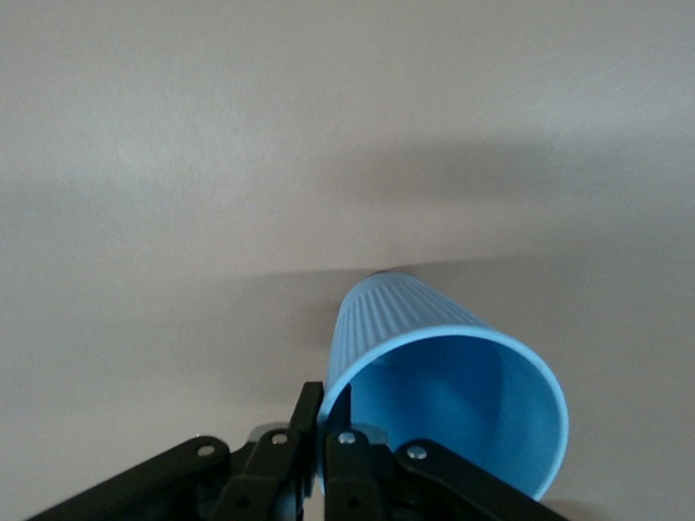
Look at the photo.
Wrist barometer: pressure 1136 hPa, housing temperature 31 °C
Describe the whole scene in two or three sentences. A light blue cup with a ribbed outside is tilted so that its open mouth faces the camera. Black gripper fingers reach in from the bottom edge and meet at the left side of its rim. Behind it is a plain, pale grey surface with soft shadows.
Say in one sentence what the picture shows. A black gripper is at the rim of a light blue ribbed cup in front of a plain grey surface.
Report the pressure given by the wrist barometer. 1136 hPa
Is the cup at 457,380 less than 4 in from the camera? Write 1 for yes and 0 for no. 0
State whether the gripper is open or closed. Nearly closed, on the cup's rim
